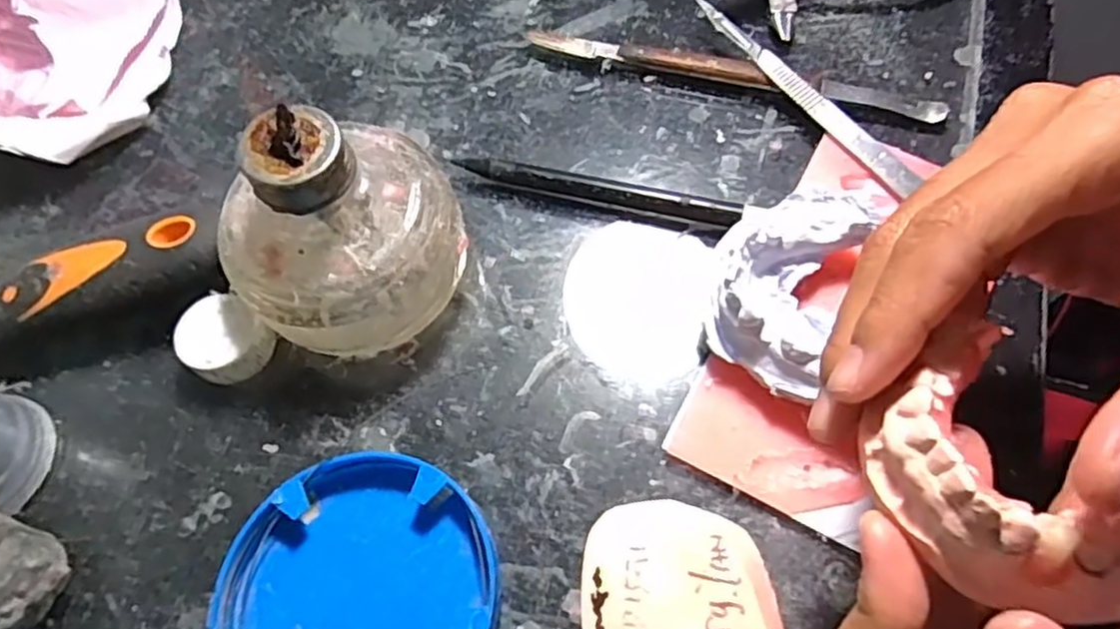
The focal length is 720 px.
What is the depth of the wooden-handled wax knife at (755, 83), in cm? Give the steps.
Edges: (525, 37), (949, 115)
Real size parallel to the image plane ≈ 18.0 cm
Size in pixels = √((949 − 525)² + (115 − 37)²) = 431 px
Distance from the camera = focal length × real size / size in pixels = 720 × 18.0 / 431 = 30.1 cm
